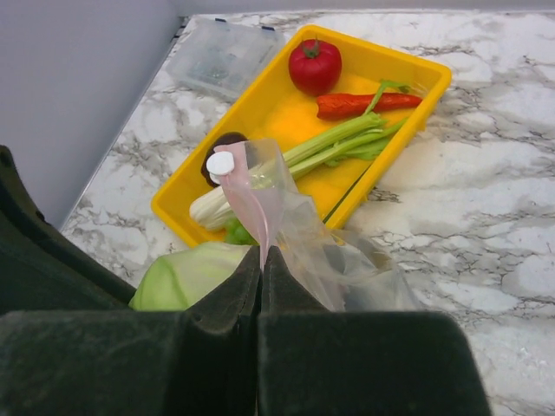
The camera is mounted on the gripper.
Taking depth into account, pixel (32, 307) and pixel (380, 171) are 348 millimetres apart.
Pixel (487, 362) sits 336 millimetres from the camera.
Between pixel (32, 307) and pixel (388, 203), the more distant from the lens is pixel (388, 203).
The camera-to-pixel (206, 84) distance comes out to 597 millimetres.
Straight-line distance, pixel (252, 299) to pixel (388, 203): 377 millimetres.
